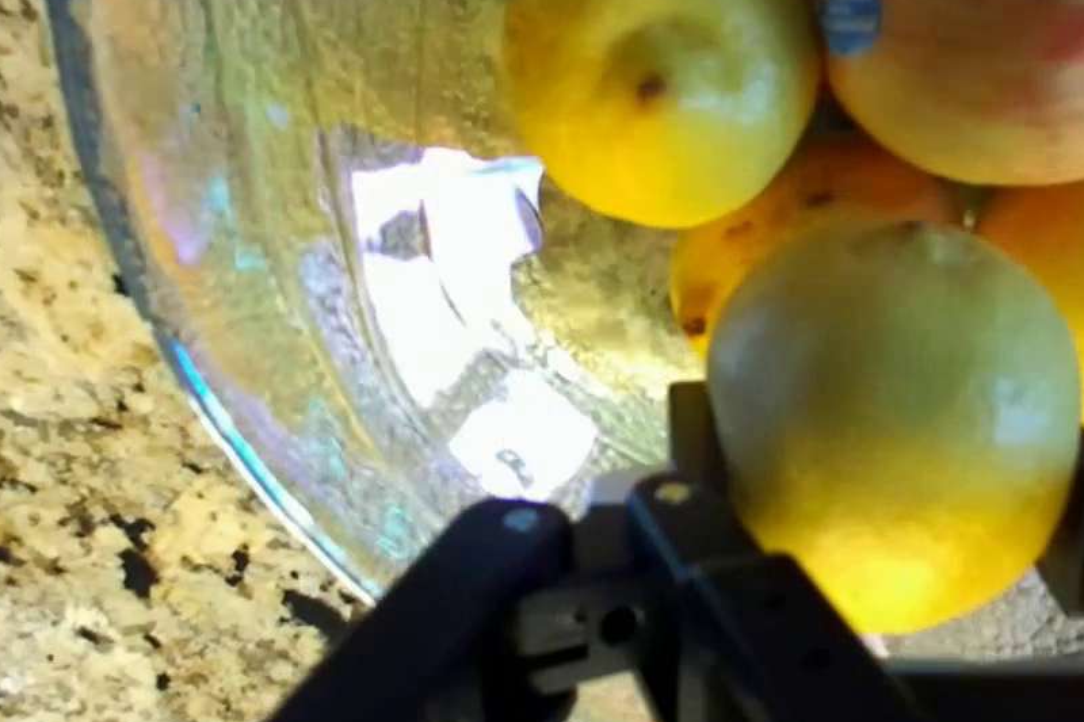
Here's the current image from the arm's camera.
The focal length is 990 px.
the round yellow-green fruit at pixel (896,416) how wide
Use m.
0.049
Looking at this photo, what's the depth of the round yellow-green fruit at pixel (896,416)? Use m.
0.126
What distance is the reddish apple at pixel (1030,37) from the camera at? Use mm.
152
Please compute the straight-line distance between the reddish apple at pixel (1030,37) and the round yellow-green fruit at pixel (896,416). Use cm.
6.7
